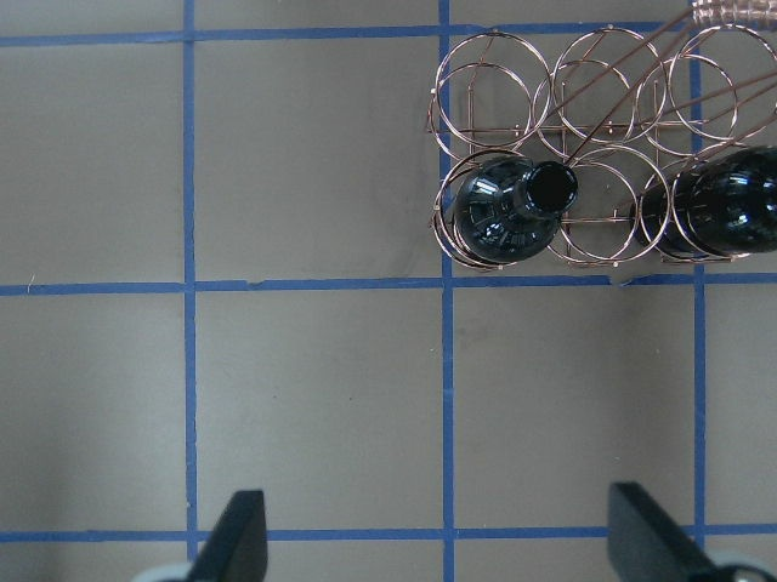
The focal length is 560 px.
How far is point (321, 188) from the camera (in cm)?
53.2
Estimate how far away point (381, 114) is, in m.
0.531
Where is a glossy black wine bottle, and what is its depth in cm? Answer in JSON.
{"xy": [540, 188], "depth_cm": 28.1}
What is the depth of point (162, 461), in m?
0.535
